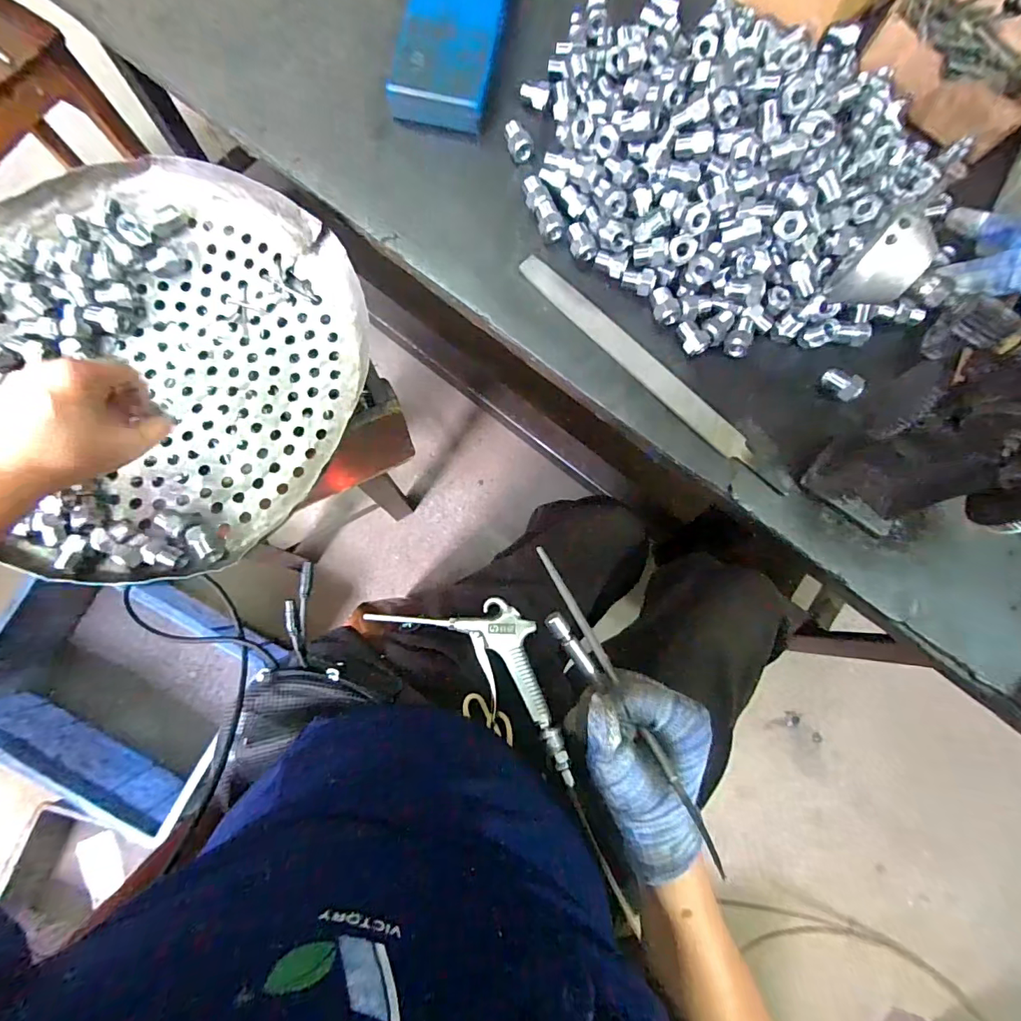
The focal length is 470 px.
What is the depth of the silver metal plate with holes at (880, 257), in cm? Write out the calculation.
Edge pixels: (829, 302), (927, 218)
Actual span ≈ 6.9 cm
Apparent span = sqrt((927 - 829)^2 + (302 - 218)^2) = 129 px
Depth = focal length * actual span / apparent span = 470 * 6.9 / 129 = 25.1 cm
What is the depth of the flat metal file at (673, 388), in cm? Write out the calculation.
Edge pixels: (518, 269), (794, 483)
Actual span ≈ 30.6 cm
Apparent span = sqrt((794 - 518)^2 + (483 - 269)^2) = 349 px
Depth = focal length * actual span / apparent span = 470 * 30.6 / 349 = 41.2 cm
